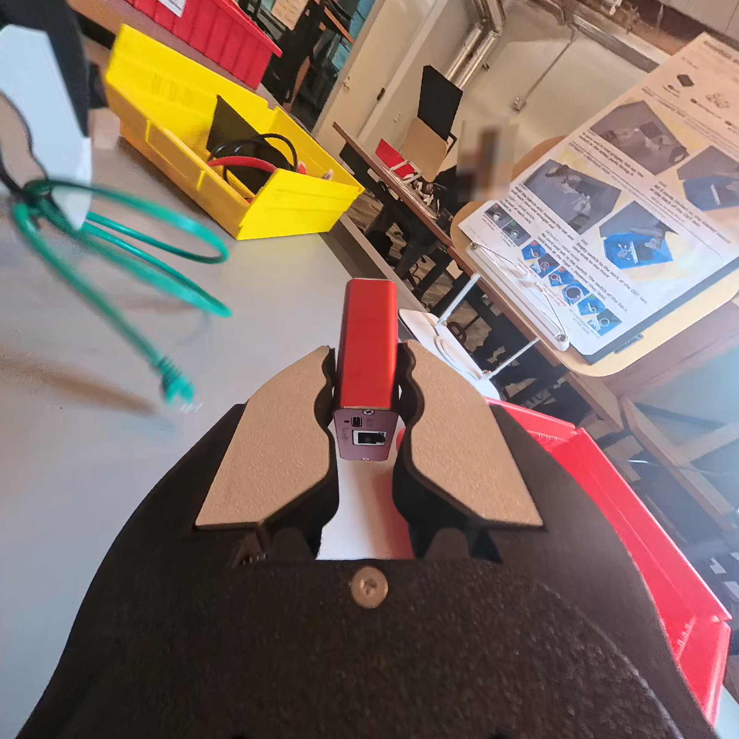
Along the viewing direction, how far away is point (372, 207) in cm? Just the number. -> 451.3
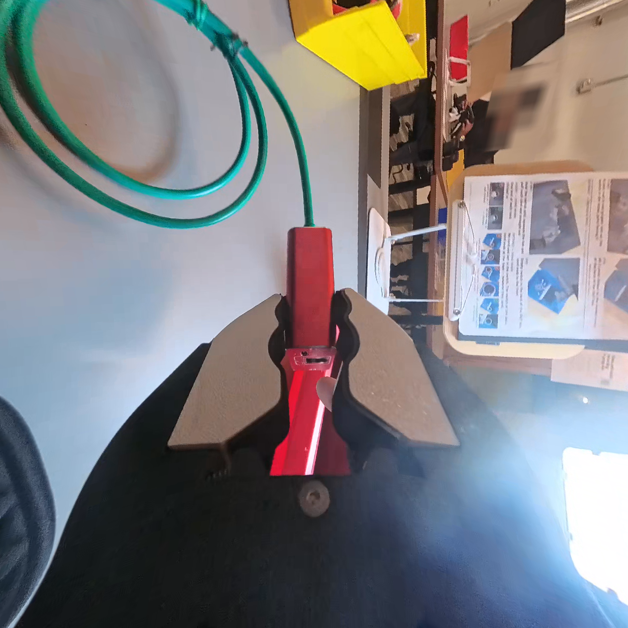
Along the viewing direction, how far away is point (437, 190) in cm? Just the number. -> 160.3
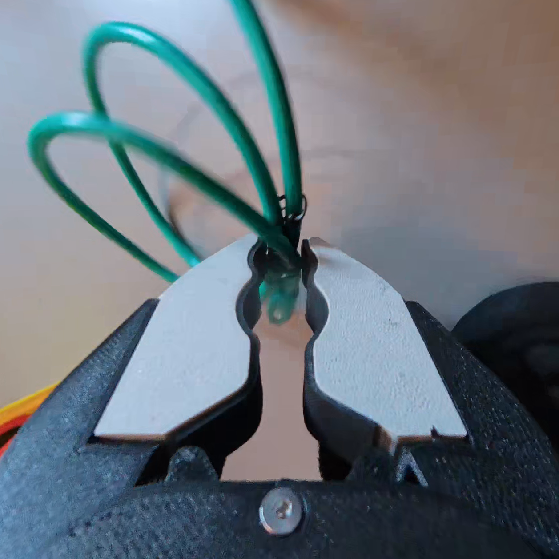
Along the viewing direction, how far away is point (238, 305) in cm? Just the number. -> 9.4
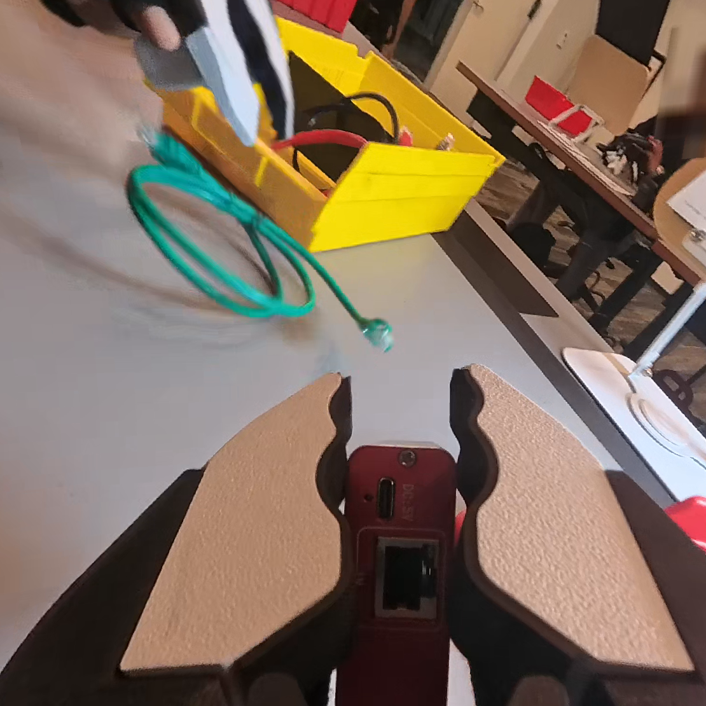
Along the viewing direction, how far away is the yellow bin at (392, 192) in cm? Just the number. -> 45.7
